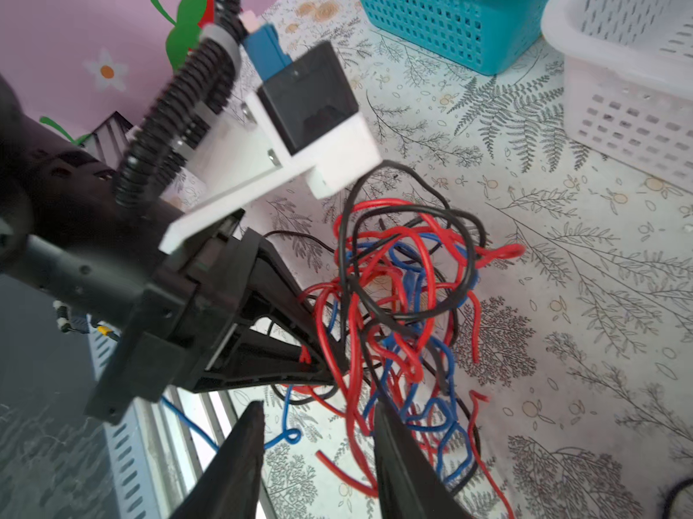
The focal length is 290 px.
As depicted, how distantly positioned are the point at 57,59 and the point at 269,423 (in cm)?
57.3

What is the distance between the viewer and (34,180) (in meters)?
0.091

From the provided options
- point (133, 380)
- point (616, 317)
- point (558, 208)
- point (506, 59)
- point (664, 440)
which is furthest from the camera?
point (506, 59)

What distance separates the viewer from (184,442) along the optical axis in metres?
0.260

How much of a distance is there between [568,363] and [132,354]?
0.260 meters

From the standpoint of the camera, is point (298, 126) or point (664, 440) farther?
point (664, 440)

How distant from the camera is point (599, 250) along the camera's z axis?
0.781 feet

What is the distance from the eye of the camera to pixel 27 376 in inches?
12.79

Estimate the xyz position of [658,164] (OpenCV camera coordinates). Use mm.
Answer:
(216, -62, 225)

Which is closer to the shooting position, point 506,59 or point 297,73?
point 297,73

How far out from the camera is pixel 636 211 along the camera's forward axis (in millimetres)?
241

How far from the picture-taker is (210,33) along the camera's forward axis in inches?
3.67

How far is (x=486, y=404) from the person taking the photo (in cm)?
22.1

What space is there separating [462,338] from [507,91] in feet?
0.767

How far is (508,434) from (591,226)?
161mm

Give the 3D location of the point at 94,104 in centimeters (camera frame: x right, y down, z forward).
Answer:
(-43.3, -24.9, 45.1)

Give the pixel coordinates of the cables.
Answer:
[403,270]

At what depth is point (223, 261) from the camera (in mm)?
110
